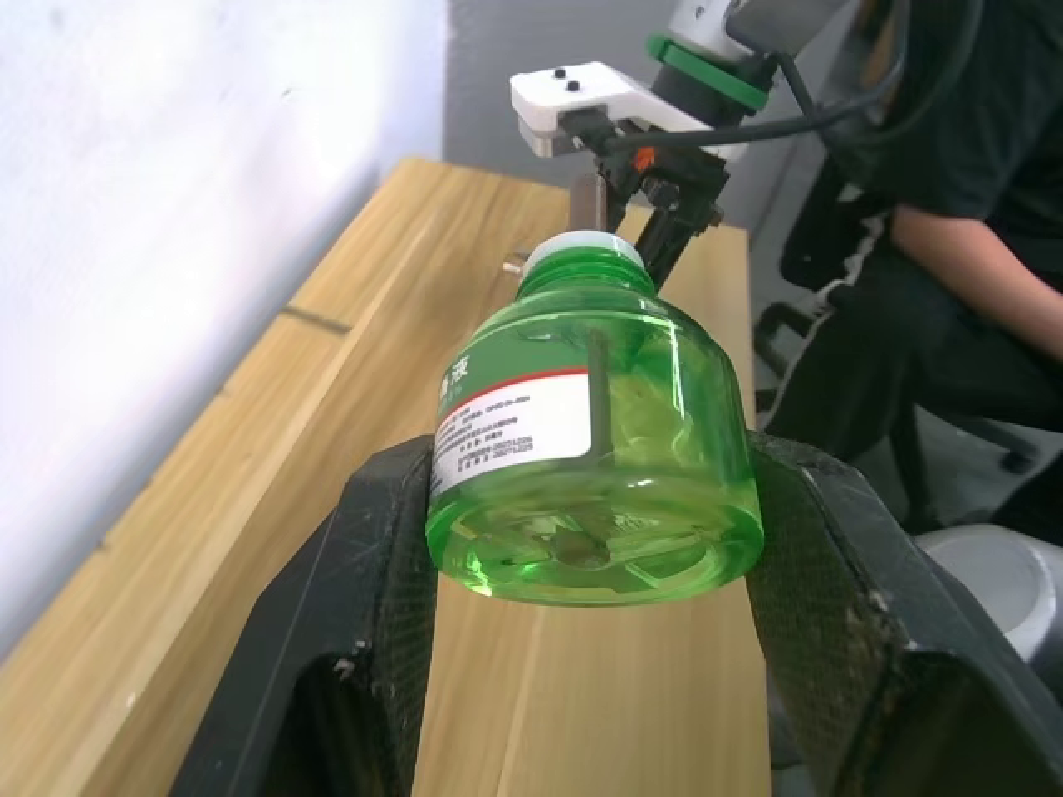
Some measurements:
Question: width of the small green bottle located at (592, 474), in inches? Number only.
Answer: 1.5

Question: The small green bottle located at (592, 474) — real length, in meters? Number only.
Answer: 0.060

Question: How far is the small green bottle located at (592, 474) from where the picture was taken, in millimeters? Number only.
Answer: 71

